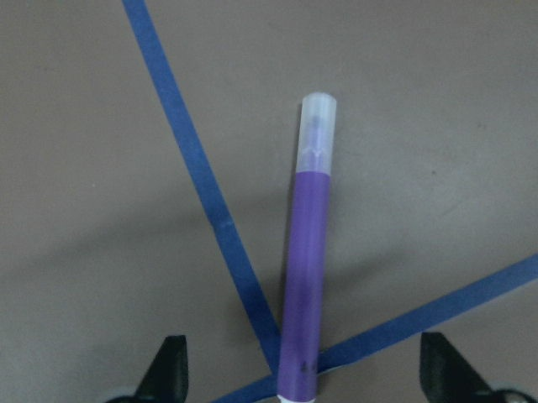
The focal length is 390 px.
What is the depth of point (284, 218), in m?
0.175
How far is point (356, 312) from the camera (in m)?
0.170
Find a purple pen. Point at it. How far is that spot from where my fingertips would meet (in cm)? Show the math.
Where the fingertips would meet: at (301, 342), depth ≈ 16.0 cm
Purple pen: at (298, 368), depth ≈ 15.4 cm
Forward = object depth - fingertip depth = 15.4 - 16.0 = -0.6 cm
Right of the fingertips ≈ -0.2 cm
Down from the fingertips ≈ 0.8 cm
Distance = √(forward² + right² + down²) = √((-0.6)² + (-0.2)² + 0.8²) = 1.0 cm
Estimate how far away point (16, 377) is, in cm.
16.6
